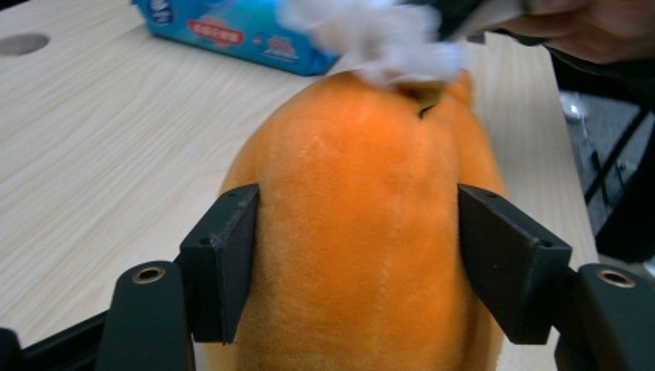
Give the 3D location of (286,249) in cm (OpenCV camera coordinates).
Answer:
(-1.0, 1.5, 8.1)

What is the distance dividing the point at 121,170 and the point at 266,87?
5.42 inches

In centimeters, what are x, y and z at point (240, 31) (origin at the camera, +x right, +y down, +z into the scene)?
(-8.0, -14.1, 30.5)

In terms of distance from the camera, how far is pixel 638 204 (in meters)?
0.372

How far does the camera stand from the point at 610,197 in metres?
1.133

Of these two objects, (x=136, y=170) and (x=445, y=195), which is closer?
(x=445, y=195)

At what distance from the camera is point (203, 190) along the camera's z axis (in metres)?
0.218

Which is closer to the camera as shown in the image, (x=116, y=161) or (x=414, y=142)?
(x=414, y=142)

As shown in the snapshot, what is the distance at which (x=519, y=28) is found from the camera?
18.0 cm

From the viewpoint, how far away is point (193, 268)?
6.6cm

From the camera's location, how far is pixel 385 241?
0.078 m

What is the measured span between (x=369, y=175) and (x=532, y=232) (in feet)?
0.120

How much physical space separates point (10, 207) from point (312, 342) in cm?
22.9

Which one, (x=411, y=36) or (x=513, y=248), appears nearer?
(x=513, y=248)

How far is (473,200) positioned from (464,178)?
1.2 cm

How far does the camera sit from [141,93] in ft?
0.939

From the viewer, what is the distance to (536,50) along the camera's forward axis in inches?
15.14
